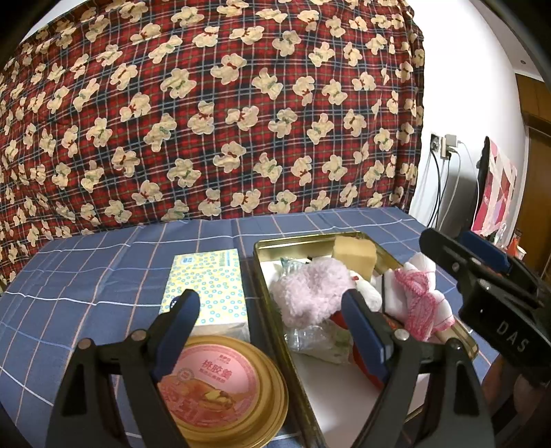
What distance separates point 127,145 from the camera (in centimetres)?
35.2

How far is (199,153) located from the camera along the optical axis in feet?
1.379

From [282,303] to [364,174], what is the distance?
1.779ft

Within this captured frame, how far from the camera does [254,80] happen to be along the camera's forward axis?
14.55 inches

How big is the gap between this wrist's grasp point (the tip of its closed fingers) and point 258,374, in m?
0.070

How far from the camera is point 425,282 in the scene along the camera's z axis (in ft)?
0.593

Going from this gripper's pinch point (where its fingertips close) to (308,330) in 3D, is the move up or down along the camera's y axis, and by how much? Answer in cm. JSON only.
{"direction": "down", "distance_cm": 4.7}

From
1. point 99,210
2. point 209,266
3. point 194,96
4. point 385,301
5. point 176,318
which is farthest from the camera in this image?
point 99,210

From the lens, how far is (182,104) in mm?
350

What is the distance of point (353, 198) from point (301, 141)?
0.238 m

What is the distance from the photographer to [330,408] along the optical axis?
0.465 feet

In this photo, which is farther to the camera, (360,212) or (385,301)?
(360,212)

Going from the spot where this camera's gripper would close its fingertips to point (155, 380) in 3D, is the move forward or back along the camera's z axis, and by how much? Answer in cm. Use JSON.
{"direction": "back", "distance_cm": 7.7}

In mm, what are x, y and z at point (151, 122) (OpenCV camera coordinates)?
(-249, -238, 346)

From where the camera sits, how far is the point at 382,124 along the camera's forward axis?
1.646 ft

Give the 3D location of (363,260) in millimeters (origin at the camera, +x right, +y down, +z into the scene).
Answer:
(129, 34, 269)

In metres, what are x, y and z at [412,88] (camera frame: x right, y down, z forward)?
(0.445, -0.462, 0.420)

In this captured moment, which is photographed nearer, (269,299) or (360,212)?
(269,299)

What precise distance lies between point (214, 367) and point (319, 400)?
10.5cm

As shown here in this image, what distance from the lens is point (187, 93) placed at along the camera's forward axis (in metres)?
0.339

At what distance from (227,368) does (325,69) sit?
1.980 ft

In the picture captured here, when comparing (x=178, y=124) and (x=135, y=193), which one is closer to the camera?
(x=178, y=124)

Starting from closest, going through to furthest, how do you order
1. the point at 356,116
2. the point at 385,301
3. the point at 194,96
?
the point at 385,301 < the point at 194,96 < the point at 356,116

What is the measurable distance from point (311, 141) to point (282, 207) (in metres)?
0.191

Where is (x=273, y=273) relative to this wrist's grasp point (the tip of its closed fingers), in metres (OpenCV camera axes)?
(0.006, 0.021, 0.183)

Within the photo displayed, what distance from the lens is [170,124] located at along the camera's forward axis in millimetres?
364

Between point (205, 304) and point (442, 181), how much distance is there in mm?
962
